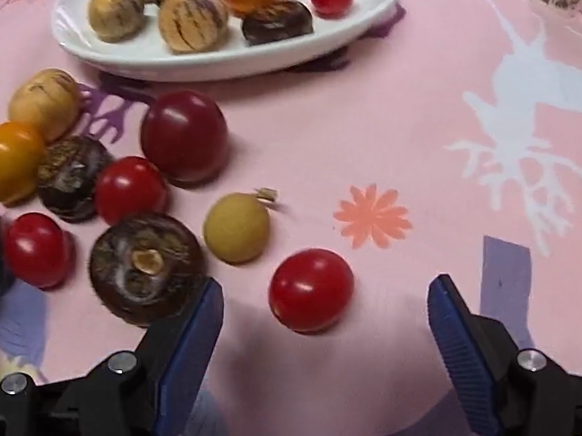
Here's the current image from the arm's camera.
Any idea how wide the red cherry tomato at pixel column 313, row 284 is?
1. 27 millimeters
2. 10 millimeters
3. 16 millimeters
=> 1. 27 millimeters
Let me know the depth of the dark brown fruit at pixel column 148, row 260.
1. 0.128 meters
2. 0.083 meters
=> 1. 0.128 meters
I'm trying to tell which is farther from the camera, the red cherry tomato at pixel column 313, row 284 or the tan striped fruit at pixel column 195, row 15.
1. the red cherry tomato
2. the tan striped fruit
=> 2. the tan striped fruit
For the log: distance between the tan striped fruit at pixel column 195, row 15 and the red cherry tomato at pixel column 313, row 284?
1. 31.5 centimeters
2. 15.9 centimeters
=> 2. 15.9 centimeters
